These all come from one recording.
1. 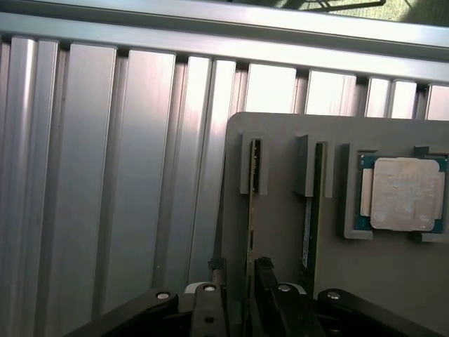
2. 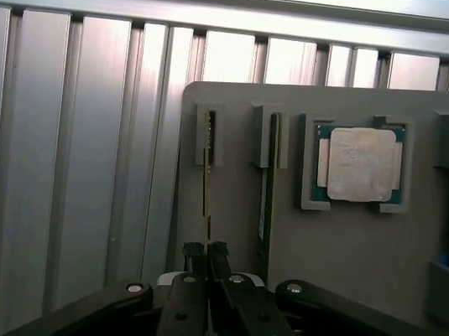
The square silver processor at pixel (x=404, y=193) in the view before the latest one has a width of 4.3cm.
